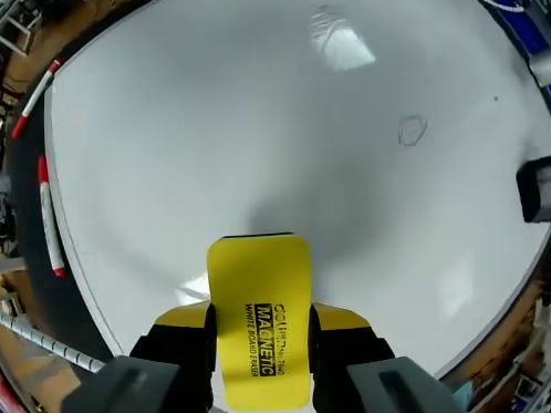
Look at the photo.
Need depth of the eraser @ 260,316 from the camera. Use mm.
around 93 mm
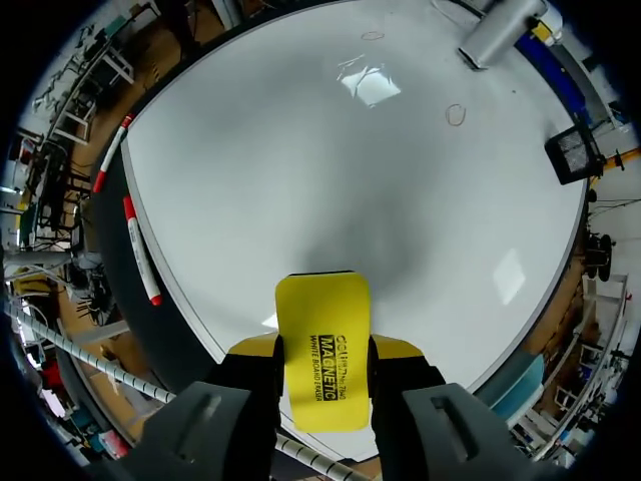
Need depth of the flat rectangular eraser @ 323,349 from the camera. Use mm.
around 95 mm
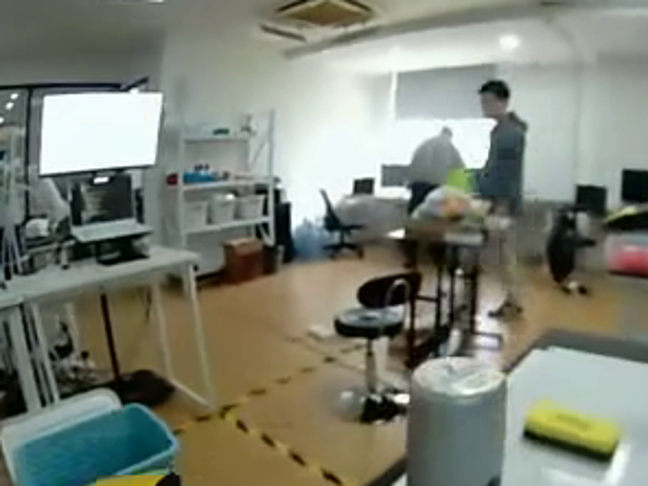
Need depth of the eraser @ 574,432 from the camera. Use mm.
around 405 mm
